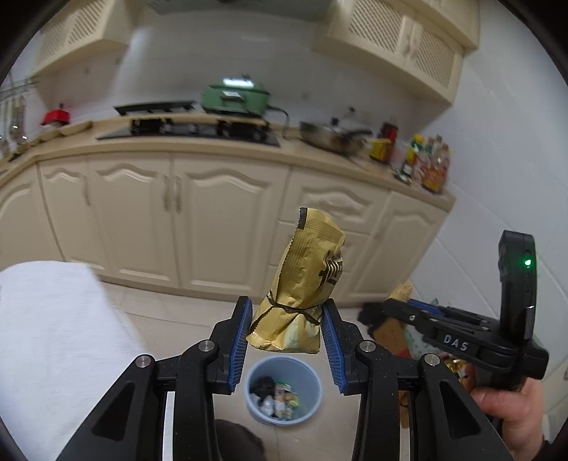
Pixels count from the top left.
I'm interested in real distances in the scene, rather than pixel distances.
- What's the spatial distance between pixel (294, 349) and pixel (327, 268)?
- 4.3cm
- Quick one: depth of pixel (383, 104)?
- 103.9cm
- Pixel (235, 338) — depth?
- 8.4cm
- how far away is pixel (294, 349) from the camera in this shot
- 10.4cm
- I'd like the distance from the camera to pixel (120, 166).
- 57.8cm
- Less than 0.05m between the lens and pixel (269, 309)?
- No
